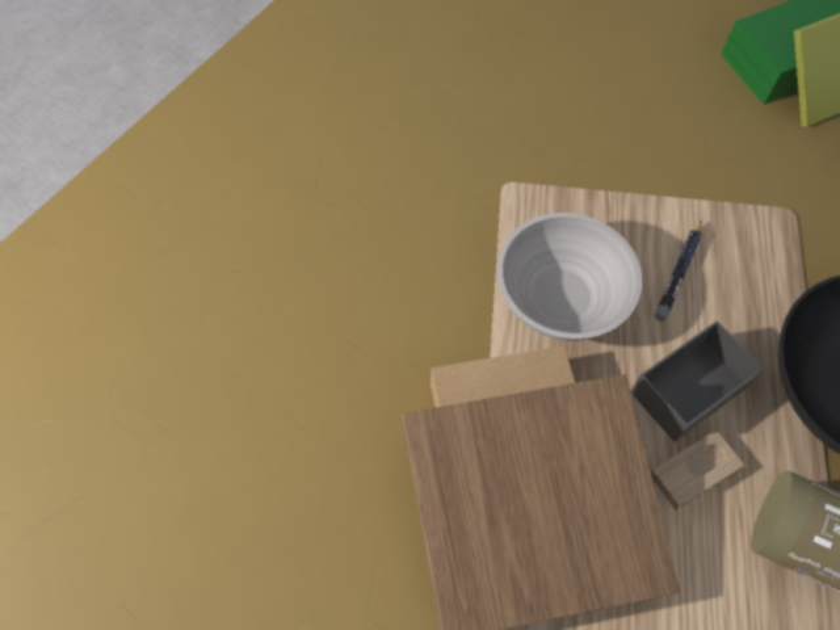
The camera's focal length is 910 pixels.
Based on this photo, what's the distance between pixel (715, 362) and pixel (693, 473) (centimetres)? Approx. 9.8 cm
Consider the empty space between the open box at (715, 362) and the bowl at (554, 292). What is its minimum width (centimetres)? Approx. 3.9 cm
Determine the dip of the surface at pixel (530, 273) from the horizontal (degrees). Approx. 37°
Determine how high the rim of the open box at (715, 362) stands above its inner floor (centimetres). Approx. 3.1 cm
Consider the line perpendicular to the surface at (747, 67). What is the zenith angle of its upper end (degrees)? Approx. 90°
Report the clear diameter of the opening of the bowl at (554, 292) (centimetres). Approx. 10.6 cm
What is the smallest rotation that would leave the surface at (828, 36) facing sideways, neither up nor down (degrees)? Approx. 39°
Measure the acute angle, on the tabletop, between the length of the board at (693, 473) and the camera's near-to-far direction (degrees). Approx. 56°
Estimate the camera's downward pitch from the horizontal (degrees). Approx. 62°
